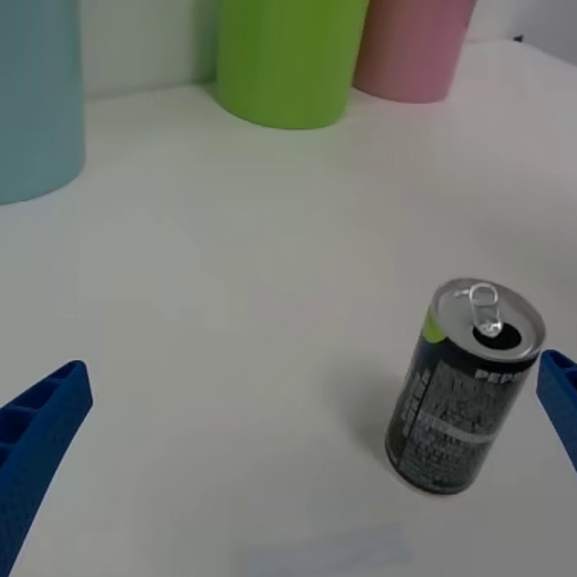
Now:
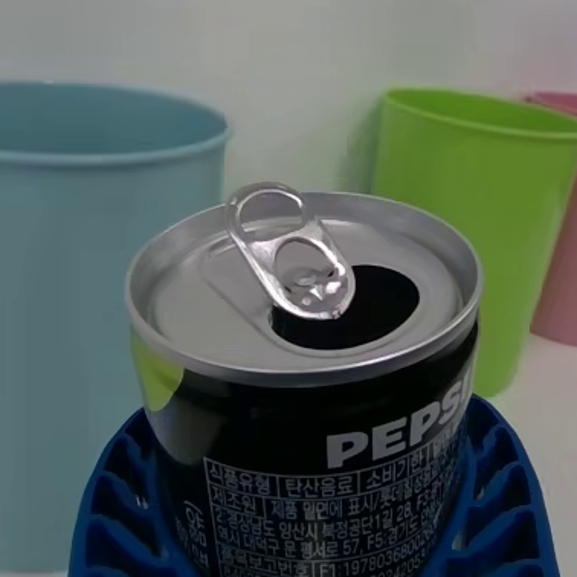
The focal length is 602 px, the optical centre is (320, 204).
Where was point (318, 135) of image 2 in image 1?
out of view
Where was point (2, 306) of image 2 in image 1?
out of view
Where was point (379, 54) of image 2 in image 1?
out of view
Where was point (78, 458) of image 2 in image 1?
out of view
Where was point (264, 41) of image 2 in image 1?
out of view
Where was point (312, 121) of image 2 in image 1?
out of view
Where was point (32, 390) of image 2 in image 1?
out of view
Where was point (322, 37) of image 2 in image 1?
out of view
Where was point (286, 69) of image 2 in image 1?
out of view
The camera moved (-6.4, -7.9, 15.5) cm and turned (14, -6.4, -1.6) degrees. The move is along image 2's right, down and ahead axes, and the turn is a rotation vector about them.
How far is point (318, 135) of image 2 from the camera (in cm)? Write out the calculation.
Match in image 1: out of view, so can't triangulate
Estimated depth: about 48.7 cm
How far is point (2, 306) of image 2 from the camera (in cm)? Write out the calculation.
Match in image 1: out of view, so can't triangulate
Estimated depth: about 24.3 cm
